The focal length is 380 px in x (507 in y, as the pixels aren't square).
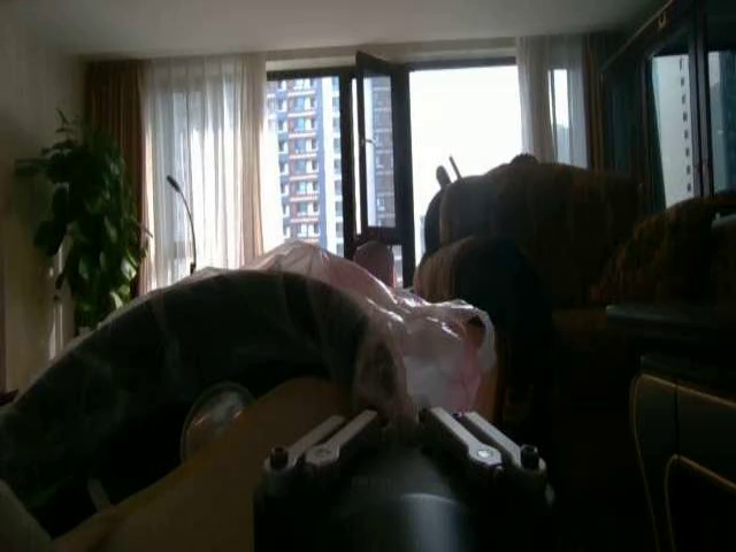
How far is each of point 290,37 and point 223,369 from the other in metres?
3.681

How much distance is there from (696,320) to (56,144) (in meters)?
3.909

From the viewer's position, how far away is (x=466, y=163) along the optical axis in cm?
379.0

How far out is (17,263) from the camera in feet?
9.256

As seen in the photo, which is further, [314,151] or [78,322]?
[314,151]

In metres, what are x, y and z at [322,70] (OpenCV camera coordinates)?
(-0.519, -1.679, 3.913)

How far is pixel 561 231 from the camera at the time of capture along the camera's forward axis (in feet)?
5.627

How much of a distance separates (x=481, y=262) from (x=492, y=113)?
317.6cm

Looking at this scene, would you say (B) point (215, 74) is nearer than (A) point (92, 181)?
No

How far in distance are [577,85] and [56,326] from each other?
5023mm

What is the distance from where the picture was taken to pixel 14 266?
9.155ft

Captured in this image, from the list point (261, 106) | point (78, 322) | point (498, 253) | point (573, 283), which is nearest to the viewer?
point (498, 253)

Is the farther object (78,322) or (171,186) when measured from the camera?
(171,186)

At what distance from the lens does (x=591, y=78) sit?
355.8cm

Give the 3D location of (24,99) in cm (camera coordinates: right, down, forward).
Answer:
(-274.4, -109.0, 293.1)

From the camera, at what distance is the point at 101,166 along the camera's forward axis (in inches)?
113.09

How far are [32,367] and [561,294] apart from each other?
3.631m

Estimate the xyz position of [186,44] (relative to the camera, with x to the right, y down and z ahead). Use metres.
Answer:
(-1.710, -1.658, 3.420)

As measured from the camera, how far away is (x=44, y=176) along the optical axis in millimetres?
3067

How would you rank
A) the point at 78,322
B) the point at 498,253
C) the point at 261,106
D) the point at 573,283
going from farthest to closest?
1. the point at 261,106
2. the point at 78,322
3. the point at 573,283
4. the point at 498,253

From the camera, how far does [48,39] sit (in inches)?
124.79

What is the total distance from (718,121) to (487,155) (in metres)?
1.782

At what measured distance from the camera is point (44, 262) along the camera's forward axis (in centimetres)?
302.7
